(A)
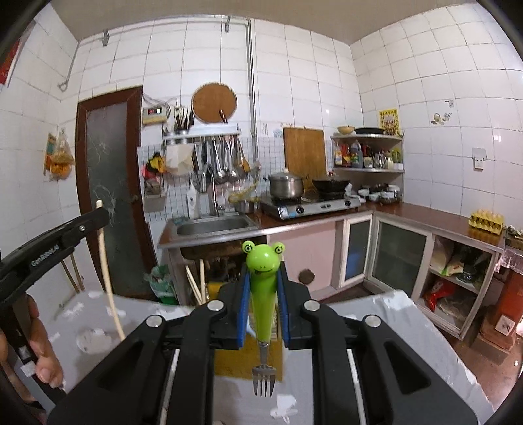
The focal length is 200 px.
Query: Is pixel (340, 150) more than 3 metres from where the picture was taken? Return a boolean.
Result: false
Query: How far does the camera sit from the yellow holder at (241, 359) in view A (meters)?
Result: The picture puts the yellow holder at (241, 359) in view A at a depth of 0.26 metres.
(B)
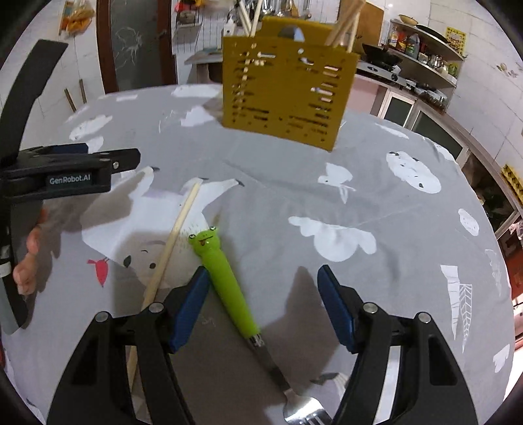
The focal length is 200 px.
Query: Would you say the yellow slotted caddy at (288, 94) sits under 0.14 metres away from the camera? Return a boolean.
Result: false
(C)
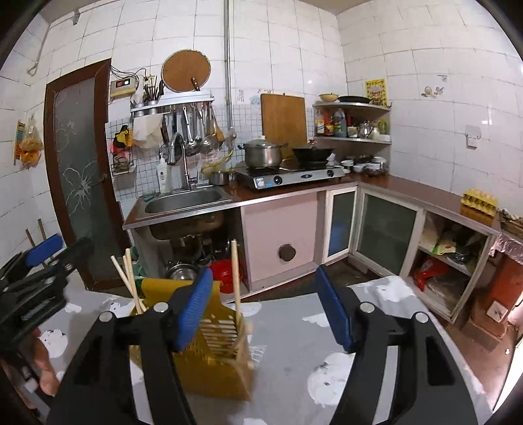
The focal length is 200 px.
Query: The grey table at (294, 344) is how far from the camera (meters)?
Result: The grey table at (294, 344) is at a depth of 0.28 metres.
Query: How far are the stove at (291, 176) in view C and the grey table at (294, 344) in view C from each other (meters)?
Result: distance from the stove at (291, 176) in view C to the grey table at (294, 344) in view C is roughly 1.01 metres
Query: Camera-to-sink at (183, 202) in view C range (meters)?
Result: The distance between the lens and the sink at (183, 202) in view C is 1.08 metres.
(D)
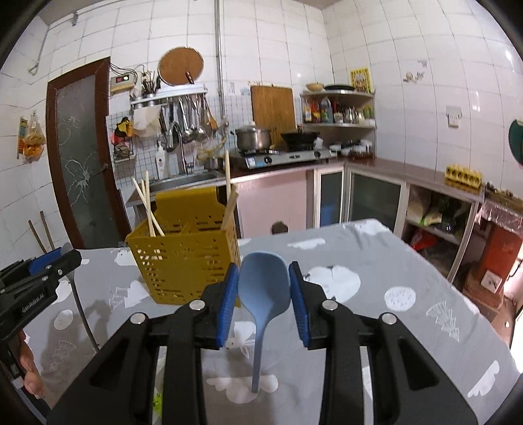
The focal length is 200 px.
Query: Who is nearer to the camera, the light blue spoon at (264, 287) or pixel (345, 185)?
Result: Between the light blue spoon at (264, 287) and pixel (345, 185), the one more in the foreground is the light blue spoon at (264, 287).
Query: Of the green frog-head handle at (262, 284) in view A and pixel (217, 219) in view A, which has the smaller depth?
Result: Between the green frog-head handle at (262, 284) in view A and pixel (217, 219) in view A, the one more in the foreground is the green frog-head handle at (262, 284) in view A.
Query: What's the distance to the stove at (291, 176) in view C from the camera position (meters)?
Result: The camera depth at the stove at (291, 176) in view C is 1.18 metres.
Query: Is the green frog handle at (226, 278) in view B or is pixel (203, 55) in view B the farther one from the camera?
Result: Depth comparison of the green frog handle at (226, 278) in view B and pixel (203, 55) in view B: the farther is pixel (203, 55) in view B.
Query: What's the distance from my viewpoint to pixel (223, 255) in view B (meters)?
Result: The range from the camera to pixel (223, 255) in view B is 0.13 metres.
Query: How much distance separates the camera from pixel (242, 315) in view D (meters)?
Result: The estimated depth of pixel (242, 315) in view D from the camera is 0.26 metres.
